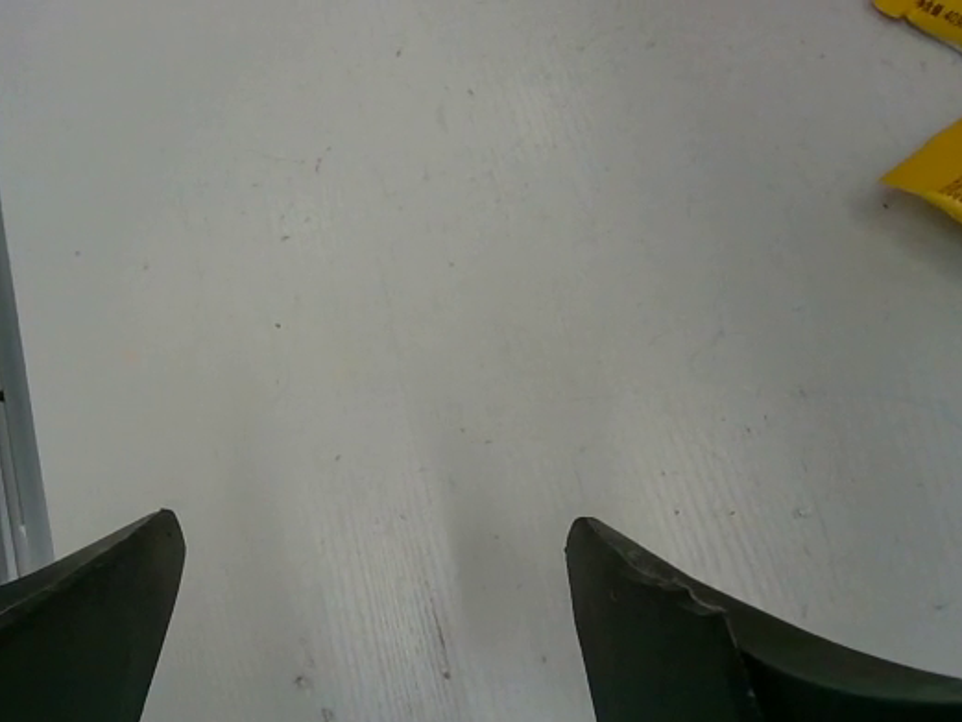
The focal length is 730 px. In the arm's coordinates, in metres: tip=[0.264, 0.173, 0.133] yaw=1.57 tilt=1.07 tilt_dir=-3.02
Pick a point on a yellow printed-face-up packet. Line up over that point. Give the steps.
Yellow printed-face-up packet: at (949, 170)
Where the gripper would land: (461, 554)
Error right in the image ≈ 0.157 m
Error up in the image ≈ 0.114 m
Image right, in the arm's axes = (cos(yaw), sin(yaw)) = (cos(1.57), sin(1.57)) = (0.001, 1.000)
Image up, in the arm's axes = (-sin(yaw), cos(yaw)) = (-1.000, 0.001)
Move = error right × image right + error up × image up = 0.157 × (0.001, 1.000) + 0.114 × (-1.000, 0.001) = (-0.114, 0.157) m
Goal = tip + move = (0.264, 0.173) + (-0.114, 0.157) = (0.150, 0.330) m
Distance to move = √((-0.114)² + 0.157²) = 0.194 m
Lined up before moving (within 0.02 m)? 0.194 ≥ 0.02, so no
